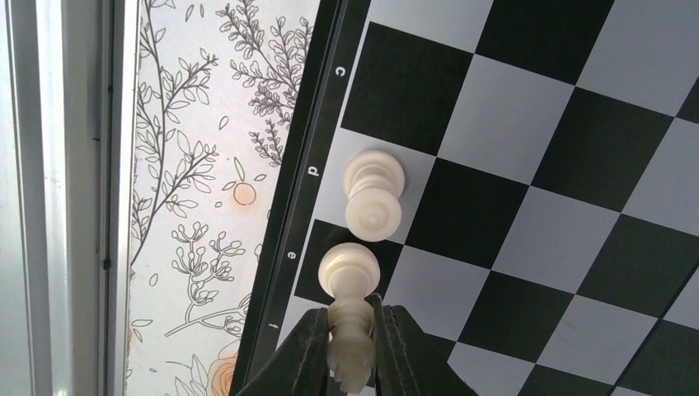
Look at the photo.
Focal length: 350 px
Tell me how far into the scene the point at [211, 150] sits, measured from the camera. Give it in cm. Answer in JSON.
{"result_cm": 13.3}
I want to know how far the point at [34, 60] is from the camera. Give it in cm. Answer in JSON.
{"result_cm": 12.3}
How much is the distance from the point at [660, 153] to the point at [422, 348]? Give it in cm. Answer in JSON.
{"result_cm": 10.0}
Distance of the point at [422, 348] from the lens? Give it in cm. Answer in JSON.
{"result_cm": 6.8}
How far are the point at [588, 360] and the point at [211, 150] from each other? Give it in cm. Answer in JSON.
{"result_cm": 16.2}
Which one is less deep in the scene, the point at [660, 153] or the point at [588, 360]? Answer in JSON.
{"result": "point at [660, 153]"}
